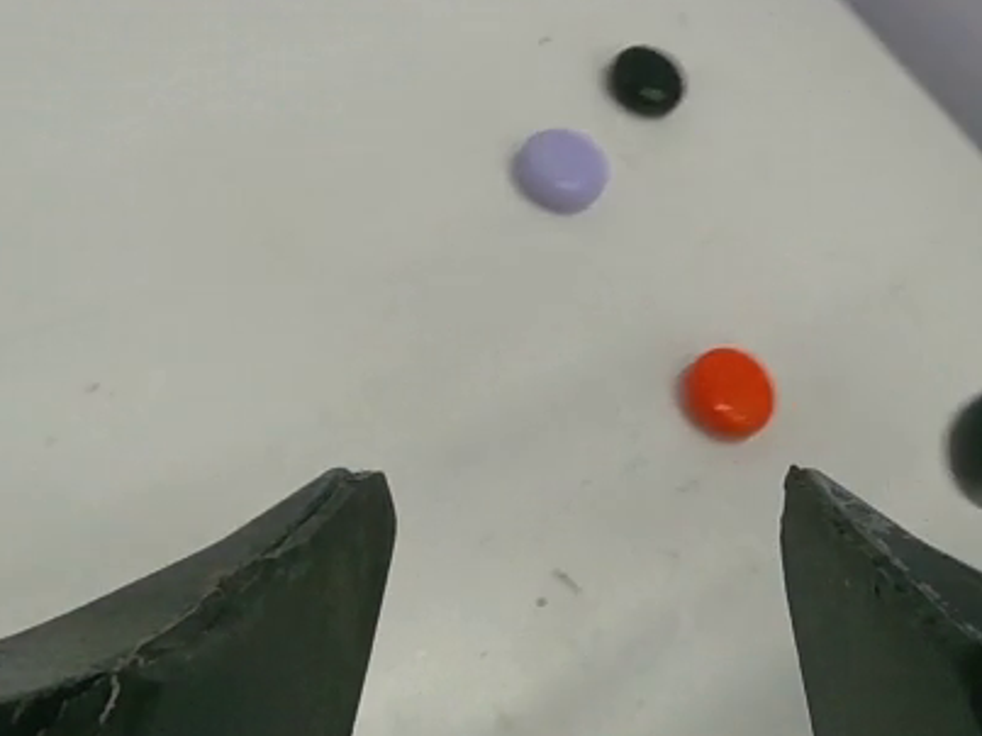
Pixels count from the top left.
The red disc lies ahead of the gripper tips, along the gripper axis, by 0.225m.
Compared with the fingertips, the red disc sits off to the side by 0.073m to the right.
